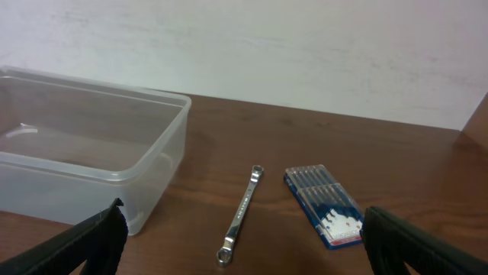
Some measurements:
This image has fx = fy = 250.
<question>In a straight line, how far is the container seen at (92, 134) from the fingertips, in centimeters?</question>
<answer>40.5 cm</answer>
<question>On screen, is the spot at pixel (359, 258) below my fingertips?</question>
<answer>Yes</answer>
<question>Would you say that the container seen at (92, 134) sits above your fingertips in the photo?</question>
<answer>Yes</answer>
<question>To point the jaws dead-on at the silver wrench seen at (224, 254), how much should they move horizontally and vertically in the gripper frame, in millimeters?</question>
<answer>Left by 19 mm / down by 154 mm</answer>
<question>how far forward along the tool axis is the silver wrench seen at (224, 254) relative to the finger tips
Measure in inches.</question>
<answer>4.6 in</answer>
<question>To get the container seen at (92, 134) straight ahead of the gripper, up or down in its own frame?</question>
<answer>Down</answer>
